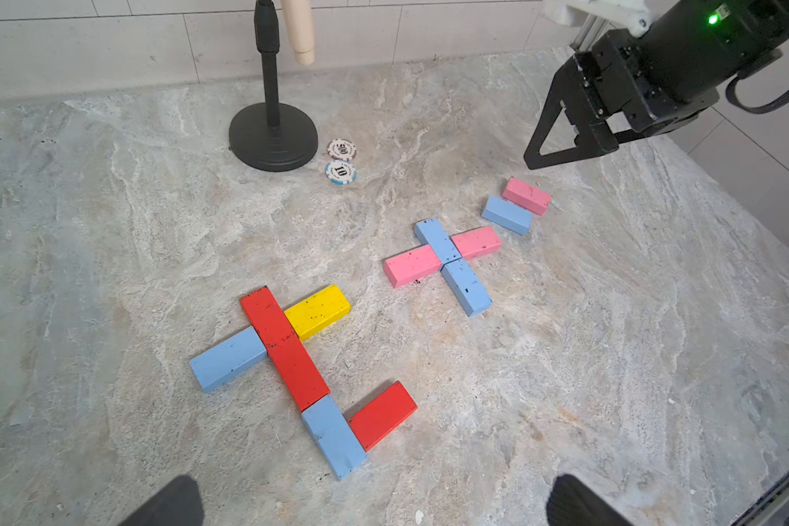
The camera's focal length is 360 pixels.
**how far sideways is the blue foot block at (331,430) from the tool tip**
Left 1.5 inches

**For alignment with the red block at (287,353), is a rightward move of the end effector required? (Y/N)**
N

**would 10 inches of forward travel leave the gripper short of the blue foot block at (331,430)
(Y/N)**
N

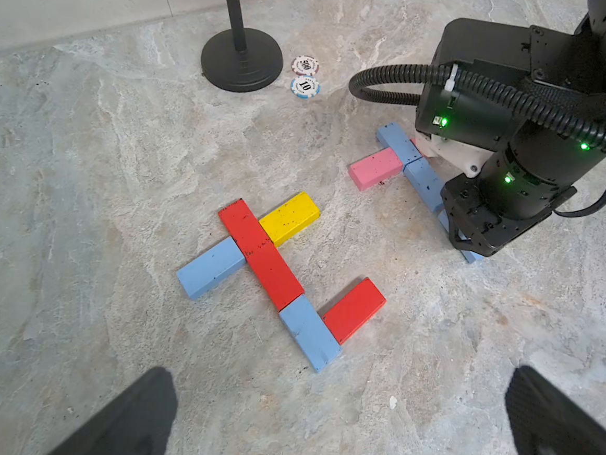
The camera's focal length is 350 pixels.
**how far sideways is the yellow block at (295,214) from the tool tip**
Left 2.0 inches

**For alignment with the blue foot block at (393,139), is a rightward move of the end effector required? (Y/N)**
Y

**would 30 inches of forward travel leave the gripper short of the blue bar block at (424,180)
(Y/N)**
N

